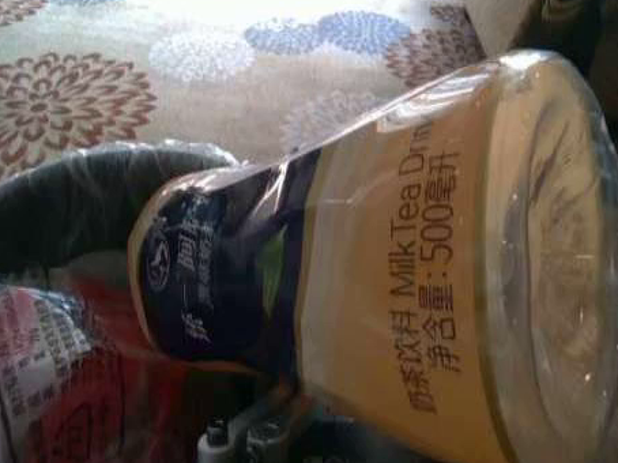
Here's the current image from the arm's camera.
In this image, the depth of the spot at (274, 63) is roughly 1.42 m.
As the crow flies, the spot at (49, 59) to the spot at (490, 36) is 1.35 m.
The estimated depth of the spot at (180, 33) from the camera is 1.56 m.
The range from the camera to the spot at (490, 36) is 1.33 m.
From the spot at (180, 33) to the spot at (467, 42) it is 1.04 m.
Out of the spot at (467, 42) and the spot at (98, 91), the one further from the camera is the spot at (467, 42).
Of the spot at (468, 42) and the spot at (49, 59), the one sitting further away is the spot at (468, 42).
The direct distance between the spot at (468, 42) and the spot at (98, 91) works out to 1.26 m.
